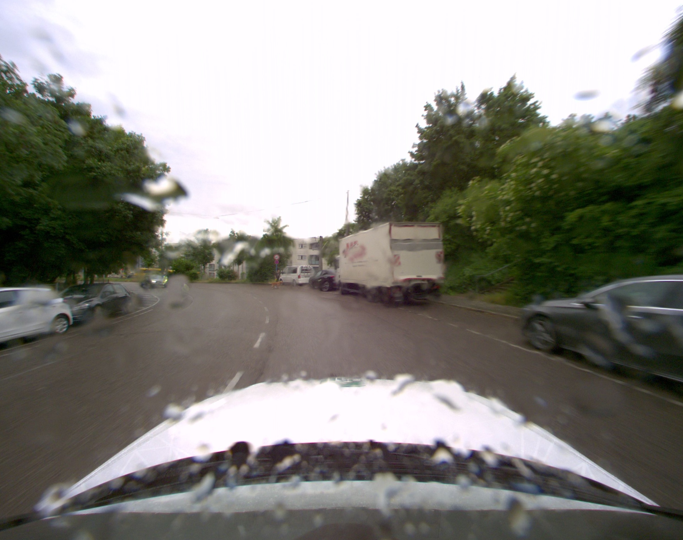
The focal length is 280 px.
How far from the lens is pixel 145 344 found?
6540 mm

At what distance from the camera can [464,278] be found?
14.7 m

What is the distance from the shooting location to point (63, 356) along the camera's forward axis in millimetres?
5637

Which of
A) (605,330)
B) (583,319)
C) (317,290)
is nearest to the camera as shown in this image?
(605,330)

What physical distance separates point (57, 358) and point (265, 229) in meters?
25.8

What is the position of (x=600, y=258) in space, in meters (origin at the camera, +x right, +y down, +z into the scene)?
(7.62, -0.31, 8.20)

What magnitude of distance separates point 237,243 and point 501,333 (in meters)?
34.4

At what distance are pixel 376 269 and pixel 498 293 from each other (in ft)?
16.9

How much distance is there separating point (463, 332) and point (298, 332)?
4.06 meters

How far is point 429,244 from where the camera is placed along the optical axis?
37.7 ft

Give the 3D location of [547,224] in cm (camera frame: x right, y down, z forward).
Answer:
(702, -151, 950)

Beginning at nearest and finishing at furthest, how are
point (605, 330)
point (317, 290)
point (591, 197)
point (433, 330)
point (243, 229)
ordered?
point (605, 330) → point (433, 330) → point (591, 197) → point (317, 290) → point (243, 229)

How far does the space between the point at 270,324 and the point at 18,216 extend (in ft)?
45.2

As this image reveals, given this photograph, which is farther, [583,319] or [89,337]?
[89,337]

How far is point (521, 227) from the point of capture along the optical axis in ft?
31.6

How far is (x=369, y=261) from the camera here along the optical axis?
12.7 meters

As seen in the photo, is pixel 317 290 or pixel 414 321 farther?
pixel 317 290

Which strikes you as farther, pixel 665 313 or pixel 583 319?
pixel 583 319

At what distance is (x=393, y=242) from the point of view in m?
11.0

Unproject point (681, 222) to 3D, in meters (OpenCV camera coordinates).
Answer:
(7.66, -1.04, 6.31)

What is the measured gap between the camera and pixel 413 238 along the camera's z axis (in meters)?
11.3

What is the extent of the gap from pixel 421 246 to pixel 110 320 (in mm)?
12621

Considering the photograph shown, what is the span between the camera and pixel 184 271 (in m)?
46.5
